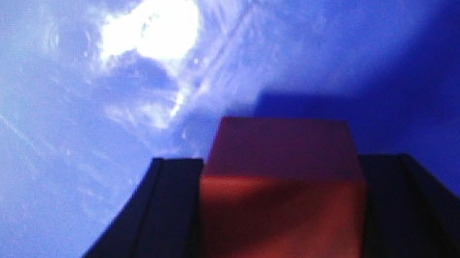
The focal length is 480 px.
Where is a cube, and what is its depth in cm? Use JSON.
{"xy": [283, 216], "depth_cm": 9.3}
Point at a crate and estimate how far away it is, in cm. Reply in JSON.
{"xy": [164, 28], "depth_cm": 16.2}
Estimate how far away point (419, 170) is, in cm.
9.9
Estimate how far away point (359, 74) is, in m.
0.163
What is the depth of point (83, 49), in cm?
16.5
